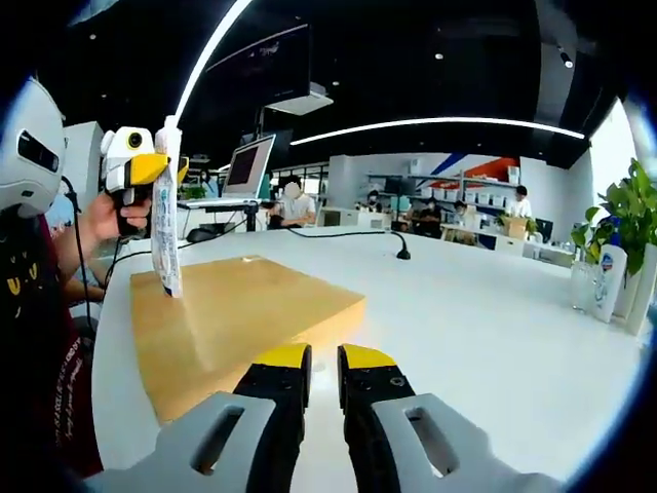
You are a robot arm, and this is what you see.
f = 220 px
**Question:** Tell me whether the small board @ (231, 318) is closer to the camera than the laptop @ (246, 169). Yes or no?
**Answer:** Yes

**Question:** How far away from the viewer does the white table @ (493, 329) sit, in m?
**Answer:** 0.193 metres

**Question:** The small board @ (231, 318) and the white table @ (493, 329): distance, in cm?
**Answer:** 28.8 centimetres

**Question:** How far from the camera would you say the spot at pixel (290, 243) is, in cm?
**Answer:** 61.4 centimetres

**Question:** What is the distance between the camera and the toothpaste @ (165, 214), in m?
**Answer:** 0.156 metres

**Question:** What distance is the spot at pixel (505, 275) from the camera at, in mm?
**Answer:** 407 millimetres

